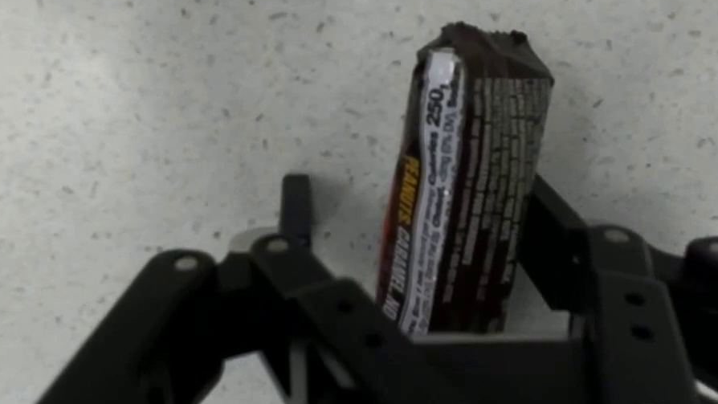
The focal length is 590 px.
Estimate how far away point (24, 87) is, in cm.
15.2
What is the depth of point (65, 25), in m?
0.15
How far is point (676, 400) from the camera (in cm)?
7.2
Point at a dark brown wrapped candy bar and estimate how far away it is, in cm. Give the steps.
Position in the image: (467, 197)
Endpoints: (395, 170), (528, 195)
Size in pixels = √((528 - 395)² + (195 - 170)²) = 135 px
Physical size ≈ 3.3 cm
Distance from the camera = focal length × physical size / size in pixels = 590 × 3.3 / 135 = 14.4 cm
